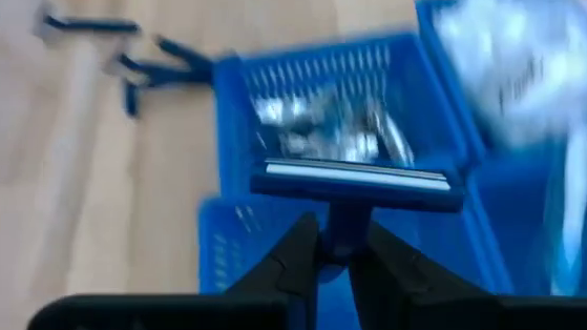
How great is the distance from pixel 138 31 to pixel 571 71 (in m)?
0.382

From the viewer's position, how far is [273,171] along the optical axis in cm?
6.4

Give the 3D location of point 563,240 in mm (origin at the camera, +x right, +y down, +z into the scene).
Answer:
(147, 41, 182)

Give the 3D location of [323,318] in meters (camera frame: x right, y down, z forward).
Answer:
(0.020, 0.100, 0.219)

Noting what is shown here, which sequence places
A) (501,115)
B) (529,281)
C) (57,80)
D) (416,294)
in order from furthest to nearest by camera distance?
(57,80) > (501,115) > (529,281) > (416,294)

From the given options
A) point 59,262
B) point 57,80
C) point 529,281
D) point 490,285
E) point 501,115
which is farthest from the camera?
point 57,80

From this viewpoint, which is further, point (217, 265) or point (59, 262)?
point (59, 262)

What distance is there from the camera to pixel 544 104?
21.0 centimetres

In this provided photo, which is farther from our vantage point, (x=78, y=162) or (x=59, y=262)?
(x=78, y=162)

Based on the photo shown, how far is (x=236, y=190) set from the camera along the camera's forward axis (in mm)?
215

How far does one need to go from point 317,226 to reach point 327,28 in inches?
11.41

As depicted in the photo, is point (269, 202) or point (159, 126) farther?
point (159, 126)

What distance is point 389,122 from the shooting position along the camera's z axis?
267 millimetres

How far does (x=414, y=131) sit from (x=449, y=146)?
0.159 ft

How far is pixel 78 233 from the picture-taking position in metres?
0.265

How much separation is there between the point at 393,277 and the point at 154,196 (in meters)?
0.246

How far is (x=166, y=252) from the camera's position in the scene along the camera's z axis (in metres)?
0.251

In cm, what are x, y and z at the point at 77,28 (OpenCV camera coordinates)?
(-23.7, -14.9, 37.1)

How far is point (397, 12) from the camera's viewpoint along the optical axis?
0.338 meters

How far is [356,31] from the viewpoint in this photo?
332 mm

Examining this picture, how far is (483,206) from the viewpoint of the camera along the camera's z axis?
0.655 feet

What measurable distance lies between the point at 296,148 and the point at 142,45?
21.3cm

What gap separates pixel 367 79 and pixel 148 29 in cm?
24.2
